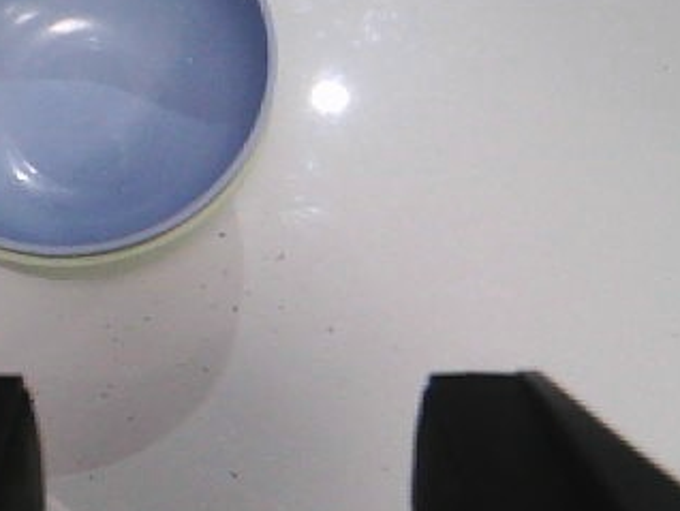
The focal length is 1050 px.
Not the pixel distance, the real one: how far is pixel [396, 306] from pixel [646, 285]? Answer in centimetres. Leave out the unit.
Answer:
9.1
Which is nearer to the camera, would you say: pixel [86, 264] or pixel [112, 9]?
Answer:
pixel [86, 264]
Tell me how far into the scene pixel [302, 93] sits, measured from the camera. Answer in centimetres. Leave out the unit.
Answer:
41.9
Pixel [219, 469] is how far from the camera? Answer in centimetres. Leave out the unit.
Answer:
35.5
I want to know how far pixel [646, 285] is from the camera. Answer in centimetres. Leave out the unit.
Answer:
40.2
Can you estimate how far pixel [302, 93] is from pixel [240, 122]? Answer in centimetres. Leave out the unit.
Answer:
7.5
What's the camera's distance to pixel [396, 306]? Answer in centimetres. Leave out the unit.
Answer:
38.6
